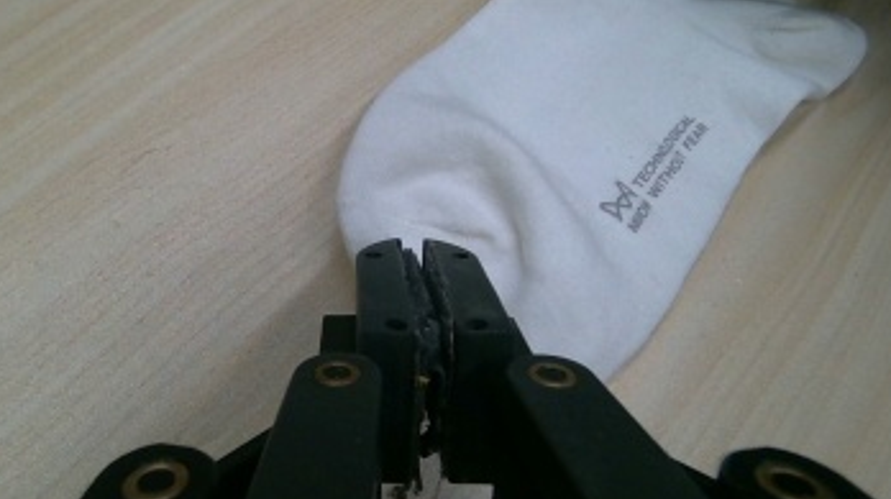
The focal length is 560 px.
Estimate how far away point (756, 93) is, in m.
0.151
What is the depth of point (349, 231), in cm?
11.6
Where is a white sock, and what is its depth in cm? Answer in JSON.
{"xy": [556, 147], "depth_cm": 13.5}
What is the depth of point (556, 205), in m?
0.125
